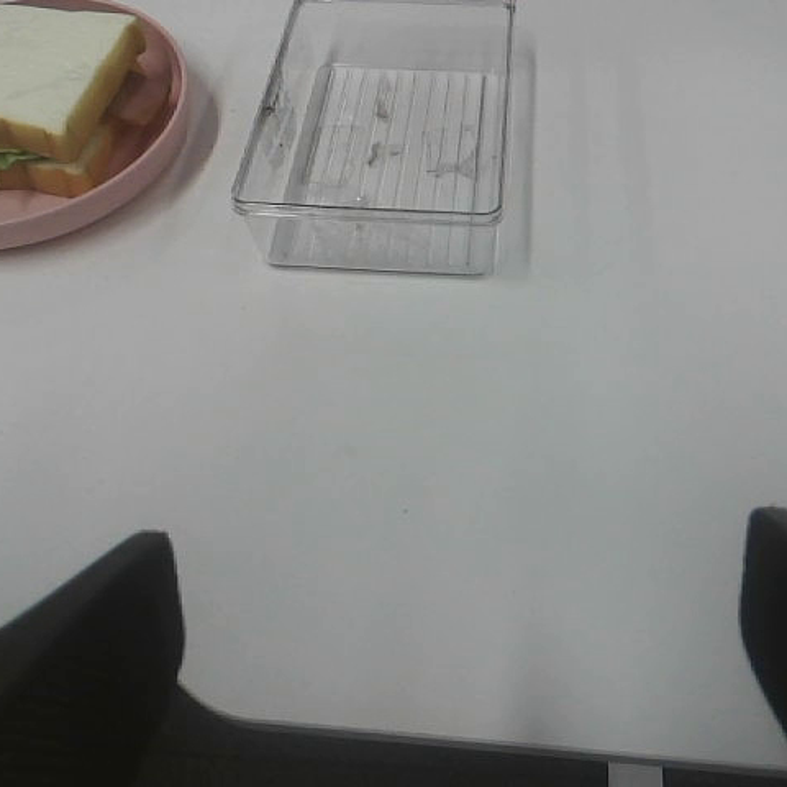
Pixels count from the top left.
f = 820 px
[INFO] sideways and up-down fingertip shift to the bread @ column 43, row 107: Left by 20.6 cm, up by 4.3 cm
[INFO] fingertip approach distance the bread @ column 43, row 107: 35.7 cm
